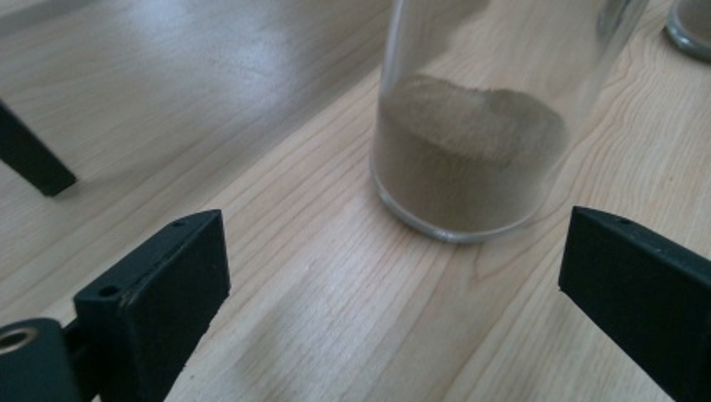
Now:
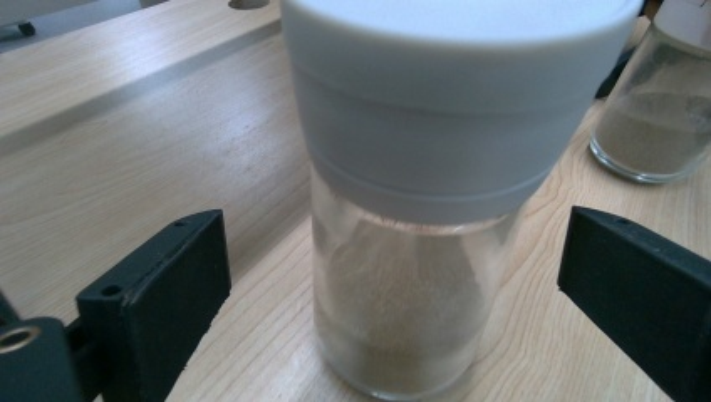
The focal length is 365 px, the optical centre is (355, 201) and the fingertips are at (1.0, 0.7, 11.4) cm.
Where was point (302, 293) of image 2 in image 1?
[351, 154]
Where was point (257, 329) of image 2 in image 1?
[306, 182]
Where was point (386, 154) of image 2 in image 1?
out of view
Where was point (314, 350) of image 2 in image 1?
[368, 202]
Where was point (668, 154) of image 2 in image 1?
out of view
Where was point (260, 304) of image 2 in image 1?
[308, 161]
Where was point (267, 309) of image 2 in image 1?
[315, 166]
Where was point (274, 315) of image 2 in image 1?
[323, 171]
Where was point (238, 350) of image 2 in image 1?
[287, 201]
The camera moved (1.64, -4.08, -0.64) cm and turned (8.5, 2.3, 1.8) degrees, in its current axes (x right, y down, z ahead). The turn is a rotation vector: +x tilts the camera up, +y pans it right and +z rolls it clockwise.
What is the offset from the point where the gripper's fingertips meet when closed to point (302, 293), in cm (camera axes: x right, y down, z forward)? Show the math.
Match in image 1: (351, 154)
Lens distortion: small
Corrected for the turn = (351, 154) rotated by (-8.5, -2.3, -1.8) degrees = (336, 209)
Shift in y = 209 − 293 = -84 px
Pixels from centre = 209 − 201 = 8 px
Depth = (focal length × move down − pixels from centre × move ahead) ÷ shift = (365 × (-4.08) − 8 × (-0.64)) ÷ (-84) = (-1489.2 − (-5.12)) ÷ (-84) = -1484.08 ÷ (-84) = 17.7 cm
Right of the camera = (x − centre x) × depth ÷ focal length = (302 − 355) × 17.7 ÷ 365 = -2.6 cm
Down from the camera = (y − centre y) × depth ÷ focal length = (293 − 201) × 17.7 ÷ 365 = 4.5 cm
Offset = (right, down, depth) − fingertips = (-2.6, 4.5, 17.7) − (1.0, 0.7, 11.4) = (-3.6, 3.8, 6.3) cm
Would closing now pinch that exact spot? no
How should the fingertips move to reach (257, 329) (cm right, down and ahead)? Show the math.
Match in image 1: (306, 182)
Lens distortion: small
Corrected for the turn = (306, 182) rotated by (-8.5, -2.3, -1.8) degrees = (291, 238)
Shift in y = 238 − 329 = -91 px
Pixels from centre = 238 − 201 = 37 px
Depth = (focal length × move down − pixels from centre × move ahead) ÷ shift = (365 × (-4.08) − 37 × (-0.64)) ÷ (-91) = (-1489.2 − (-23.68)) ÷ (-91) = -1465.52 ÷ (-91) = 16.1 cm
Right of the camera = (x − centre x) × depth ÷ focal length = (257 − 355) × 16.1 ÷ 365 = -4.3 cm
Down from the camera = (y − centre y) × depth ÷ focal length = (329 − 201) × 16.1 ÷ 365 = 5.6 cm
Offset = (right, down, depth) − fingertips = (-4.3, 5.6, 16.1) − (1.0, 0.7, 11.4) = (-5.3, 4.9, 4.7) cm
Would closing now pinch that exact spot? no
